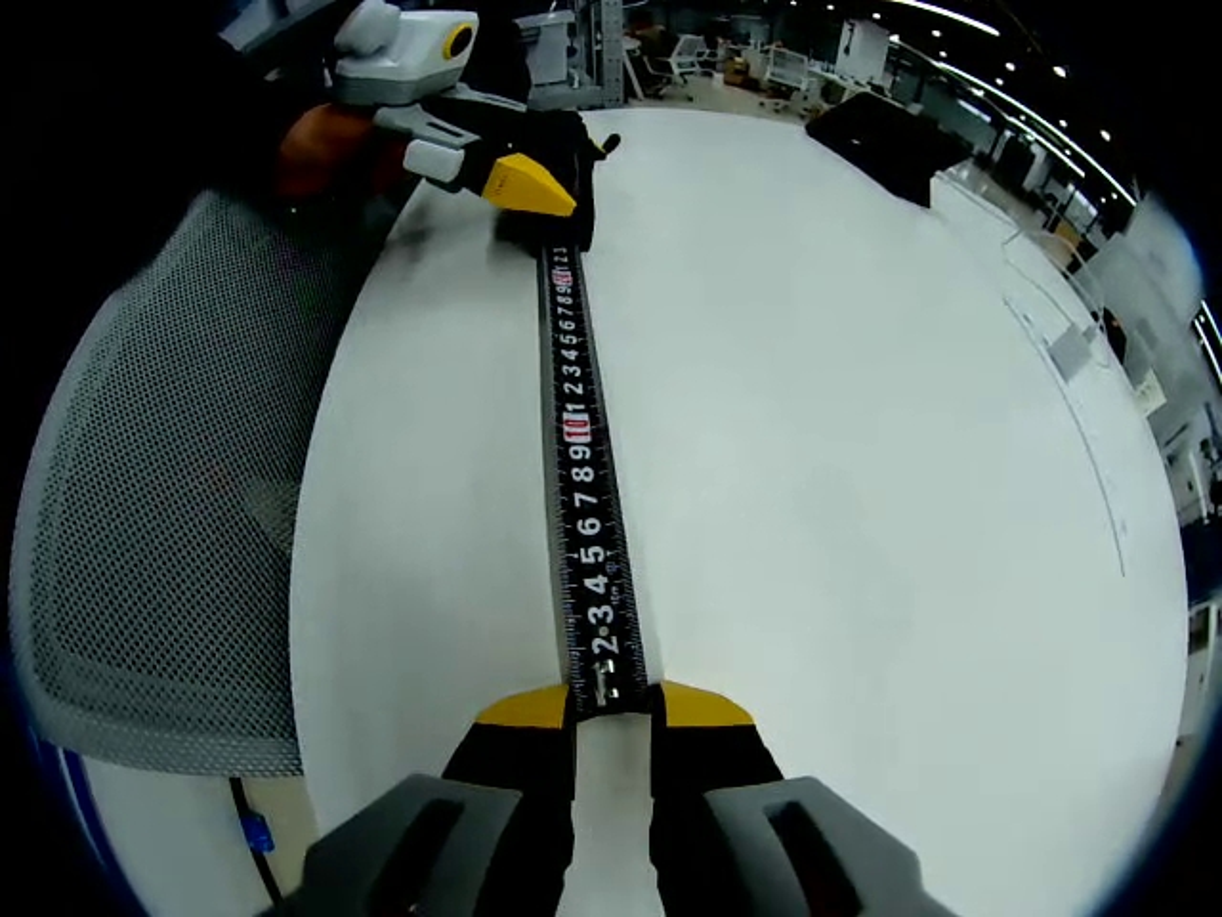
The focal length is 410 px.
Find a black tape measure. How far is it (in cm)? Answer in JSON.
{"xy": [608, 682], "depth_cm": 10.5}
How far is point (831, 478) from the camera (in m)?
0.153
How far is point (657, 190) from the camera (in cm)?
24.8
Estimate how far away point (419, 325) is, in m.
0.190
